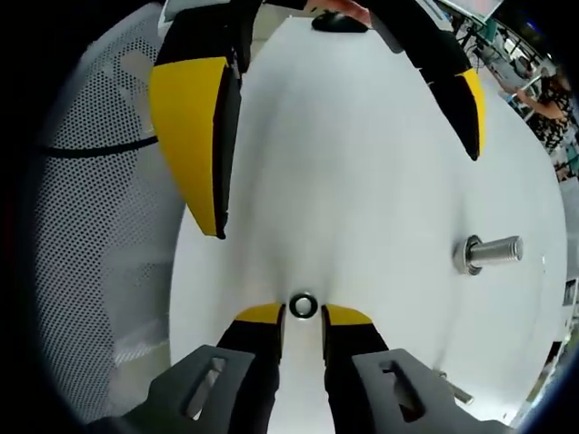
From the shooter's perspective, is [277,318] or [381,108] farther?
[381,108]

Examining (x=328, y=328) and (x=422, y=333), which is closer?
(x=328, y=328)

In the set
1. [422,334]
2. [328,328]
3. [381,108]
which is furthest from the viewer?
[381,108]

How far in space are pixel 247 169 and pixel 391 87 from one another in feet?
0.635

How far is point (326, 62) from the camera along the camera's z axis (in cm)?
18.2

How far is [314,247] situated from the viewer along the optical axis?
12.9 cm

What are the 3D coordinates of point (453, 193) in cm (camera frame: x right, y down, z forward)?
(15.3, -2.3, 13.3)

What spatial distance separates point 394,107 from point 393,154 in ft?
0.221

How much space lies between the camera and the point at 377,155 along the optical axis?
0.144m

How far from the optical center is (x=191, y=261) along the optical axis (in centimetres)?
13.1

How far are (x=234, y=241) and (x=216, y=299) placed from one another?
44 millimetres

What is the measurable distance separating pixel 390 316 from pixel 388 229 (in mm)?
65

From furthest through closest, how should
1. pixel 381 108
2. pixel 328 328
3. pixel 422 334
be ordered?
pixel 381 108 → pixel 422 334 → pixel 328 328

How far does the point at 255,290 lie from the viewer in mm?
124

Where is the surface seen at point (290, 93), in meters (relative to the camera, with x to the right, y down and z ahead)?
(0.000, -0.124, 0.166)

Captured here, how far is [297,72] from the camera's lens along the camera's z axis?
0.580ft

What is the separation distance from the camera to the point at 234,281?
12.6 cm

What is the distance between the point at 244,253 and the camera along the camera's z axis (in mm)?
130

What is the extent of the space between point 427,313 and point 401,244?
2.53 inches

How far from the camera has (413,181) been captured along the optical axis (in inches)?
5.40

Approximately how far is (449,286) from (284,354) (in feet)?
0.474

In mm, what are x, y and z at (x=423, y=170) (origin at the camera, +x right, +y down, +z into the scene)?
(119, -43, 139)

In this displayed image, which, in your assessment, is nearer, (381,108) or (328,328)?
(328,328)
